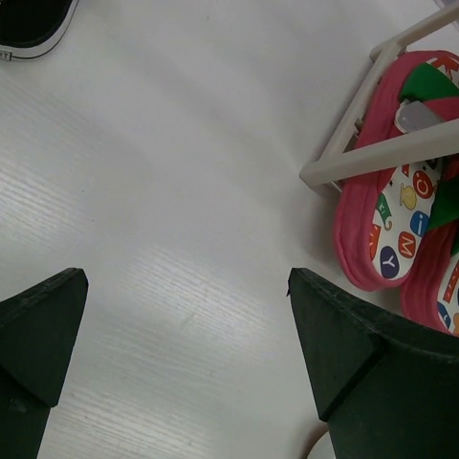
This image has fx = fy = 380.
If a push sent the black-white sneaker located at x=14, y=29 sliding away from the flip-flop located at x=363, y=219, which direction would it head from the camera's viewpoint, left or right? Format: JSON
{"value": "left"}

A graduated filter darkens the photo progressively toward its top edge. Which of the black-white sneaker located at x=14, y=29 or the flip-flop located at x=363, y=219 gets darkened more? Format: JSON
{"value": "the black-white sneaker"}

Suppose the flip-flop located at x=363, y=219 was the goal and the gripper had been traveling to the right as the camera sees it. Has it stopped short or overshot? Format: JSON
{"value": "stopped short"}

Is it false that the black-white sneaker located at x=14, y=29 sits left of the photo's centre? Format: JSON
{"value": "no"}

